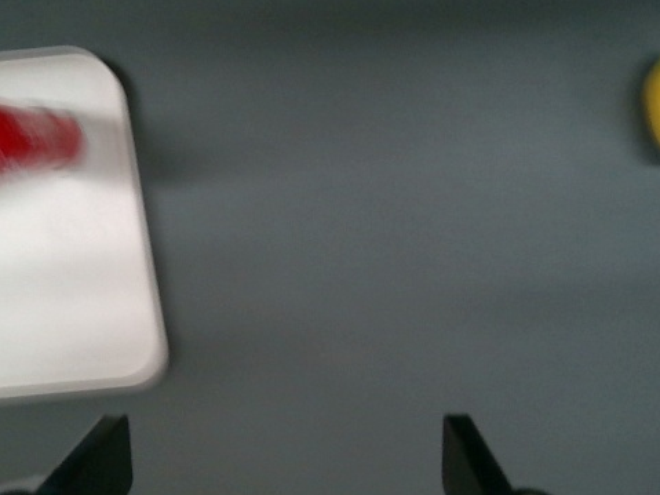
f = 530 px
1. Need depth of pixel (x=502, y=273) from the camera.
44.0 cm.
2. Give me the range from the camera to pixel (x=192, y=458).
45.8 cm.
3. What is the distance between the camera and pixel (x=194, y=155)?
40.5 cm.
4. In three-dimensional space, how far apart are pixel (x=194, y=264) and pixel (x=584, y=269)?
32.0 cm.
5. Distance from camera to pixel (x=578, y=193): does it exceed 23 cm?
Yes.
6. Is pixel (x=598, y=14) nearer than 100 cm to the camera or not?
Yes.
